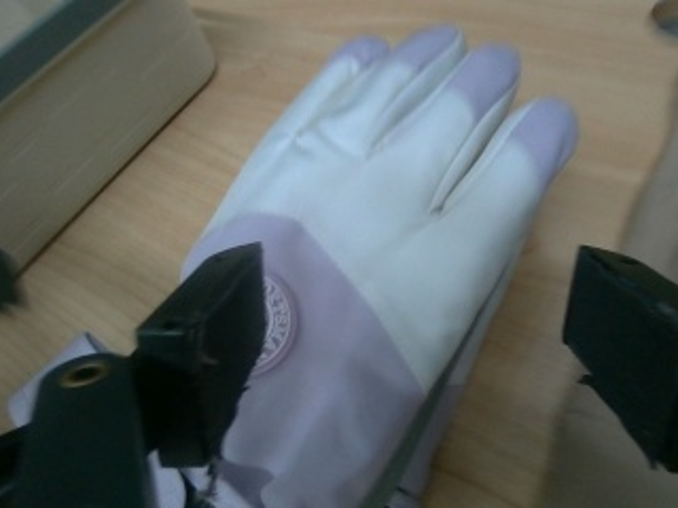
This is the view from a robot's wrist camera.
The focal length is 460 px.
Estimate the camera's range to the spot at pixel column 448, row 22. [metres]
0.285m
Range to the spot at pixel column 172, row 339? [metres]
0.069m
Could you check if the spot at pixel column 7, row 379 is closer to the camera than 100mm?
No
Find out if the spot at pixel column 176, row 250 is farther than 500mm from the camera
No
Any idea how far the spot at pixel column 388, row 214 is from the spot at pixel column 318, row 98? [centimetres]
6.1cm
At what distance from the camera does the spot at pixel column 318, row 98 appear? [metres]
0.174m
